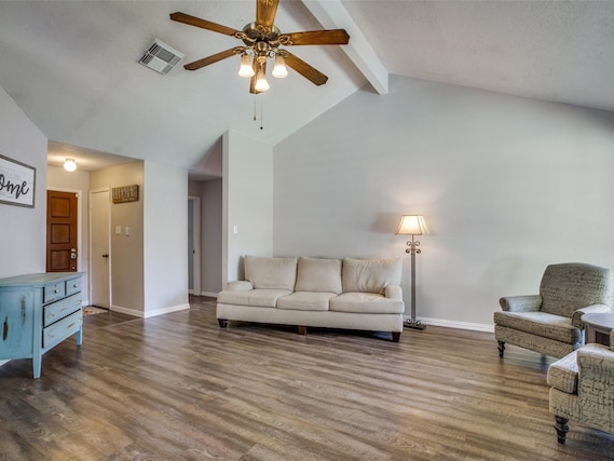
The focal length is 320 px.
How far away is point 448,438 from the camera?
1868 mm

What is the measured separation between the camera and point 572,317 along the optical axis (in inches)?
105

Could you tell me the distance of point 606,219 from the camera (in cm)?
339

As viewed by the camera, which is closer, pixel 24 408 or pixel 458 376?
pixel 24 408

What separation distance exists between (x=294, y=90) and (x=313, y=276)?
252 cm

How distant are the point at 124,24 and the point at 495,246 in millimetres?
4441

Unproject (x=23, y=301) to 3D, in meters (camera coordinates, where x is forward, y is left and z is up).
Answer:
(2.66, 2.32, -0.58)

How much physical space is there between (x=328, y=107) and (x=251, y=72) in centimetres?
277

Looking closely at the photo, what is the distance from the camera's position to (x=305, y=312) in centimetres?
385

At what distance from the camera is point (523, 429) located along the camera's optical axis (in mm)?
1954

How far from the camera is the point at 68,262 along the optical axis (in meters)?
5.28

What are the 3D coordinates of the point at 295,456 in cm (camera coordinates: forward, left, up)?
(173, 6, -121)

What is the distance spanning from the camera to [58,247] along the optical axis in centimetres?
514

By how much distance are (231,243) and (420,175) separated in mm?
2759

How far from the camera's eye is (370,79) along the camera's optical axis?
4075mm

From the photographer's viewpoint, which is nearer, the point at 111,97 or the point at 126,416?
the point at 126,416

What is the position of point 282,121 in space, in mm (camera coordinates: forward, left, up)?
(4881, 374, 1640)

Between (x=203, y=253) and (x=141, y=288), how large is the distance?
174 cm

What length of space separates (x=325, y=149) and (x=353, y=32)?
1.85 metres

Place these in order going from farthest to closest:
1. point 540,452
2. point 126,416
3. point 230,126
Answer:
point 230,126 > point 126,416 > point 540,452

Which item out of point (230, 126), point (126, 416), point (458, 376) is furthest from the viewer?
point (230, 126)

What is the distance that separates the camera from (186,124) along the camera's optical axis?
4317 mm

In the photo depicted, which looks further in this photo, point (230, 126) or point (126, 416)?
point (230, 126)
